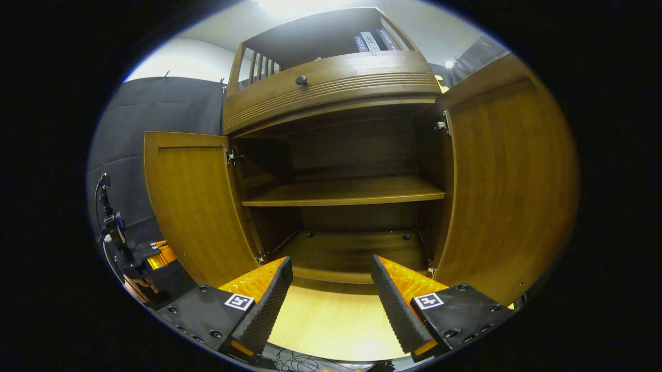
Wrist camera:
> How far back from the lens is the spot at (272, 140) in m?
0.629 m
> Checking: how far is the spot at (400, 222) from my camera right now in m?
0.707 m
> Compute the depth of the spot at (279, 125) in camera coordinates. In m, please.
0.395 m
